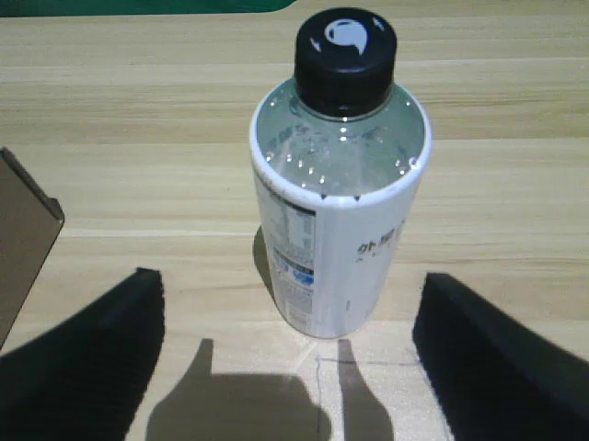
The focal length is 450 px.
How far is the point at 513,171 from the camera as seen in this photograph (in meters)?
0.329

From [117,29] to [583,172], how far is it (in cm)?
41.6

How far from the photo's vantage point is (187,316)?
28.0 cm

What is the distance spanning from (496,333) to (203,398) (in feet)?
0.680

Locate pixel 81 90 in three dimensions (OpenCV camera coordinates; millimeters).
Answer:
(-181, -98, 392)

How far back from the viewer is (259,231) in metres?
0.310

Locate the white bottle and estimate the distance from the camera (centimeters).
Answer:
(339, 197), 14.4 centimeters

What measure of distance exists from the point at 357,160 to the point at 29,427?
0.108 metres

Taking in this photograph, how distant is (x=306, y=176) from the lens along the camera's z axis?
14.5 cm

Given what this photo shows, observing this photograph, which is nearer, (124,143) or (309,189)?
(309,189)

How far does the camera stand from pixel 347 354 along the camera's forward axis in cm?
26.5

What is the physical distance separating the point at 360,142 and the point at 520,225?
8.37 inches

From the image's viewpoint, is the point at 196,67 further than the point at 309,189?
Yes

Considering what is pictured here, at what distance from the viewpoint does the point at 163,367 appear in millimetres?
265

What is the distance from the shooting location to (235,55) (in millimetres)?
409

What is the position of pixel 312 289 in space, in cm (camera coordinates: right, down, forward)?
(0.9, 3.9, 20.5)

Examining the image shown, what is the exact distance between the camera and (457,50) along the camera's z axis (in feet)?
1.315

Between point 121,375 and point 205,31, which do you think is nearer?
point 121,375
